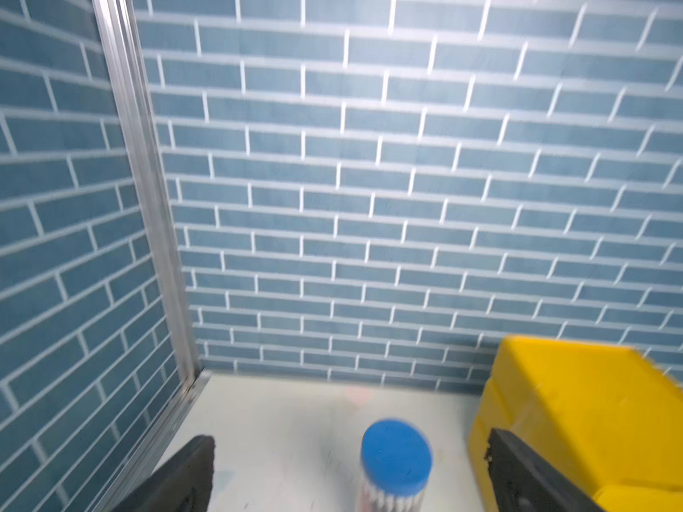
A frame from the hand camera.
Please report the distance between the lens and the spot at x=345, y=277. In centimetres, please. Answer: 54.5 cm.
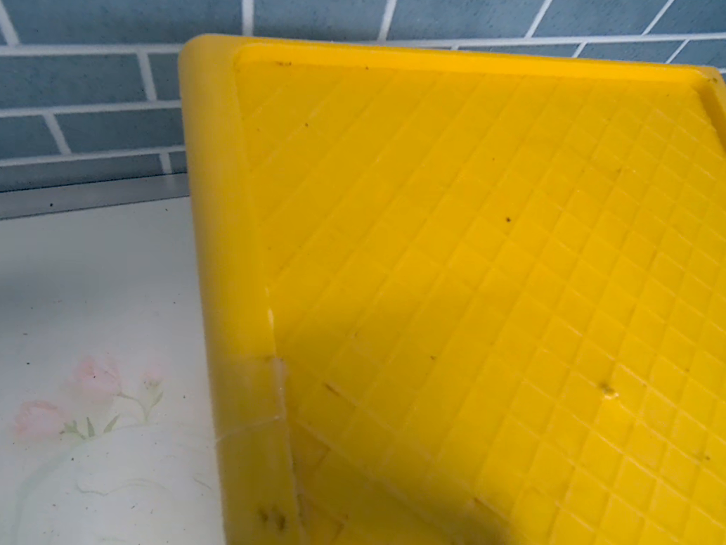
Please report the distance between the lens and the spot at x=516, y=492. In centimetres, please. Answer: 9.5 cm.
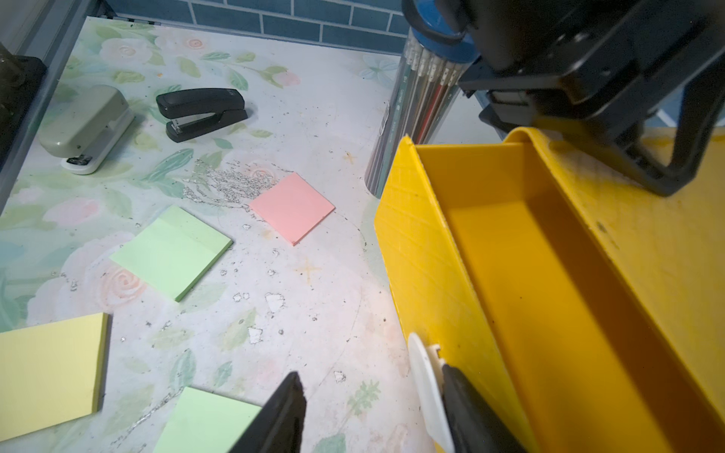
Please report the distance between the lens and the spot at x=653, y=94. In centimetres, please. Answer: 9.7 cm.
